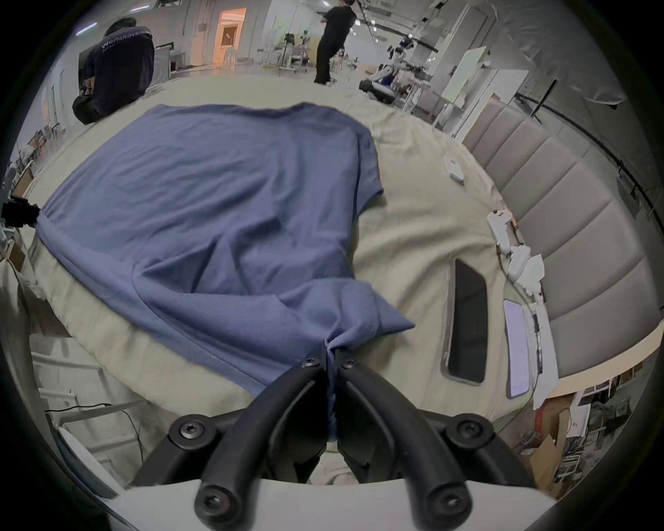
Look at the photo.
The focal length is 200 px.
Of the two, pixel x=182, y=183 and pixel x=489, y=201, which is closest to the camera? Pixel x=182, y=183 is closer to the camera.
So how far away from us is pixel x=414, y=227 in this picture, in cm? The camera is 26 centimeters from pixel x=414, y=227.
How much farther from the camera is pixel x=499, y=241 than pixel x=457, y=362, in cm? Around 15 centimeters deeper.
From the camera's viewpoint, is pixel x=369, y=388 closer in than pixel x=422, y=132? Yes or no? yes
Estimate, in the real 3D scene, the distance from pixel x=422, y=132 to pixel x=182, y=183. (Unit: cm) My estimate is 78 centimeters.
